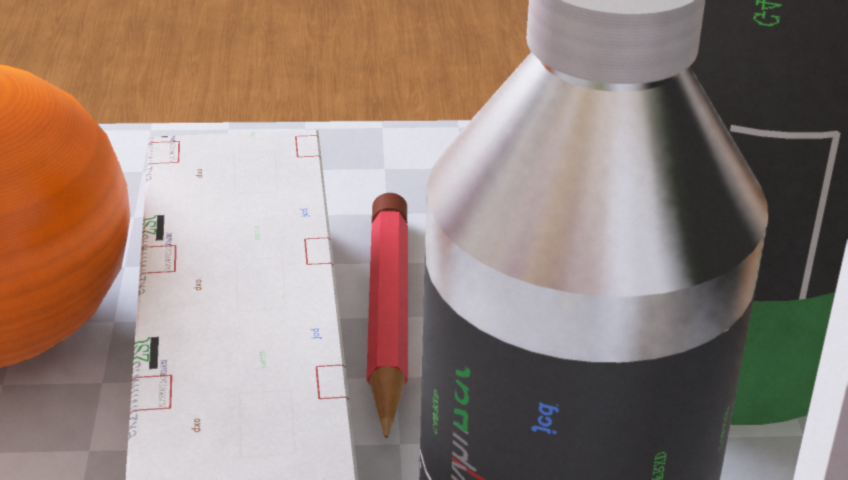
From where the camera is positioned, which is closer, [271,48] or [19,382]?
[19,382]

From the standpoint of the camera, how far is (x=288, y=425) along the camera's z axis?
323 millimetres

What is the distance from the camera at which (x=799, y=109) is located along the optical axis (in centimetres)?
32.5

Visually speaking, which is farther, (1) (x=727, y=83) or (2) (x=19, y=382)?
(2) (x=19, y=382)

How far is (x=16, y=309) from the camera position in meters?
0.355

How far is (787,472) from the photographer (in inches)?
14.35

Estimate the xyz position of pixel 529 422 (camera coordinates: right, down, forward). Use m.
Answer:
(0.019, 0.034, 0.272)

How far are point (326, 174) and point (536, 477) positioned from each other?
0.687 ft

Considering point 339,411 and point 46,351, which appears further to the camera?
point 46,351

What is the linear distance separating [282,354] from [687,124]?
12.6 centimetres

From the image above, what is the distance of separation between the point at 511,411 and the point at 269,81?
63.52 inches

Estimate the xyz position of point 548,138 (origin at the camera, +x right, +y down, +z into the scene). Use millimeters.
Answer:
(21, -17, 255)

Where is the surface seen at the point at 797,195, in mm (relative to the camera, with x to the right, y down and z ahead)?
(85, -10, 338)

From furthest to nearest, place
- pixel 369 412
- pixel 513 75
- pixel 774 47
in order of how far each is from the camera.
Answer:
pixel 369 412 → pixel 774 47 → pixel 513 75

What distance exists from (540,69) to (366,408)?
147 mm

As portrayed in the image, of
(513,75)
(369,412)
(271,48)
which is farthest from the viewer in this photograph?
(271,48)

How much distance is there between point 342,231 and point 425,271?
16.3 centimetres

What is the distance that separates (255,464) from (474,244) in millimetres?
83

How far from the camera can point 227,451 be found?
31.6 centimetres

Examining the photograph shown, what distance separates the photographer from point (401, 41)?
6.400 ft

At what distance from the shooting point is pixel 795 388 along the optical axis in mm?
374

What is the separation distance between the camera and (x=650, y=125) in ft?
0.828

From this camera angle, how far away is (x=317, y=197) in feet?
1.301
